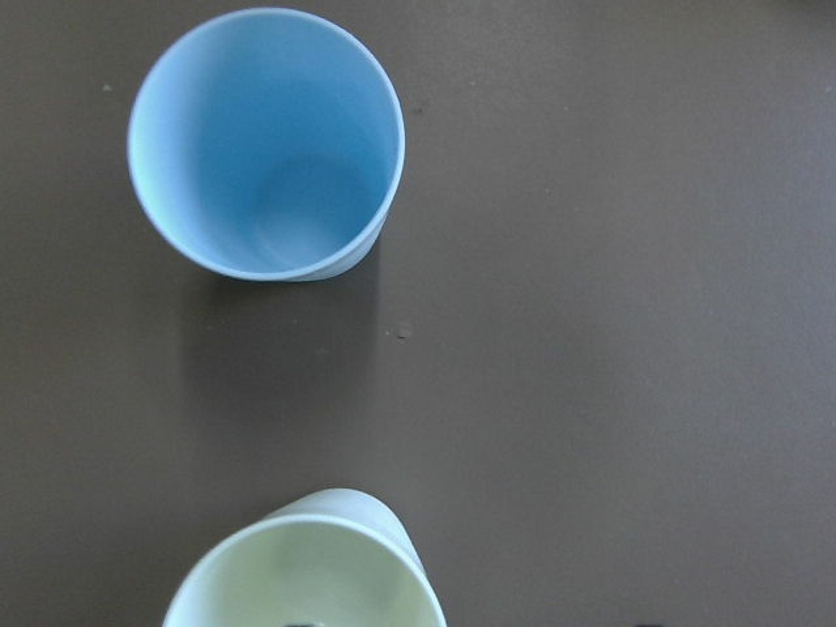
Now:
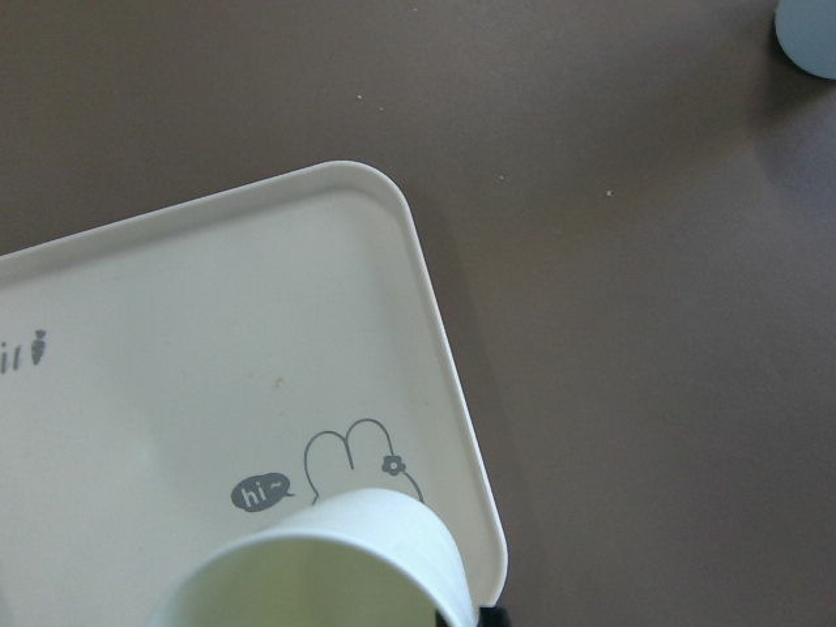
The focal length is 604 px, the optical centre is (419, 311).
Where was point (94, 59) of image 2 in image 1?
out of view
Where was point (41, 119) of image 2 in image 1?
out of view
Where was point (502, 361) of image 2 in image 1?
out of view
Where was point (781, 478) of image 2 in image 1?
out of view
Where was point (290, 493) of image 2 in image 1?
out of view
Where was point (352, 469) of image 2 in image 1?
out of view
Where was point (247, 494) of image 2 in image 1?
out of view
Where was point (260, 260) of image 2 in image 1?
out of view
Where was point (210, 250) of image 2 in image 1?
out of view
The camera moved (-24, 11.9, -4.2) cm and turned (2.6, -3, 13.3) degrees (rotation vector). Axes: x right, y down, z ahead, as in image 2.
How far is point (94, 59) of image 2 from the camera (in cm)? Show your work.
In image 1: out of view, so can't triangulate
Depth ≈ 31.5 cm
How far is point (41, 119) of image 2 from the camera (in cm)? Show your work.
In image 1: out of view, so can't triangulate
Depth ≈ 31.3 cm
